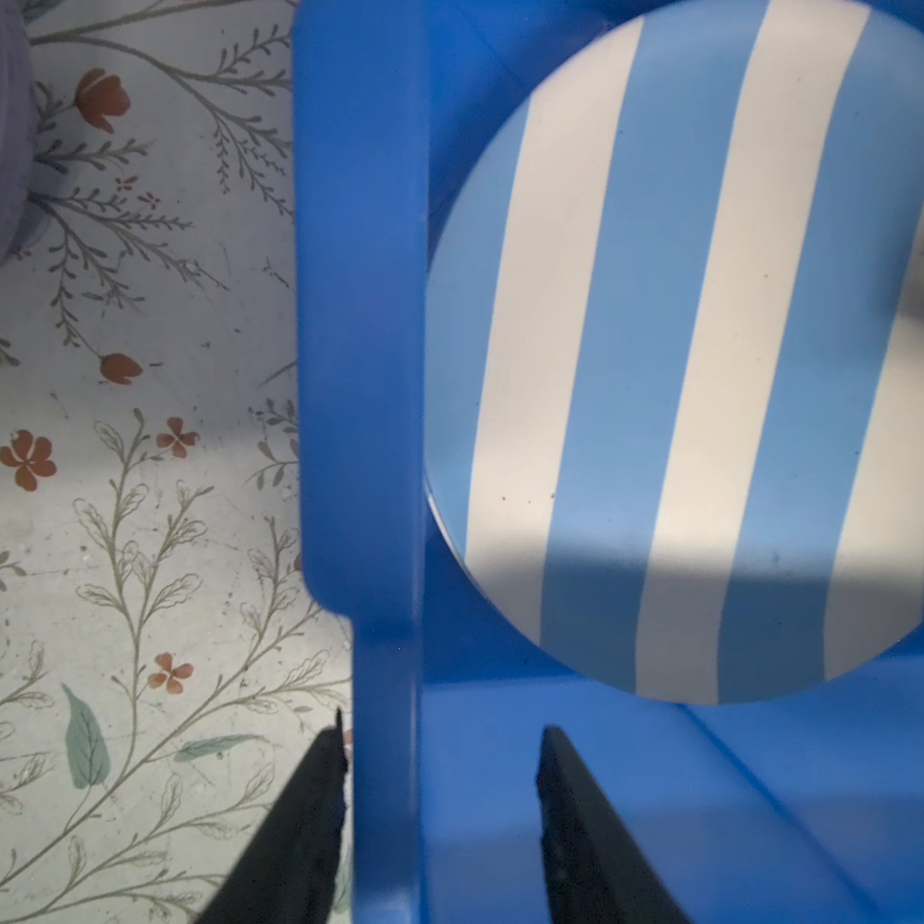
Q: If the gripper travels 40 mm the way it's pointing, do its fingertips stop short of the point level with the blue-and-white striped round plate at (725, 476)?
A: yep
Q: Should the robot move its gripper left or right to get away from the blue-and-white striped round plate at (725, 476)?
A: left
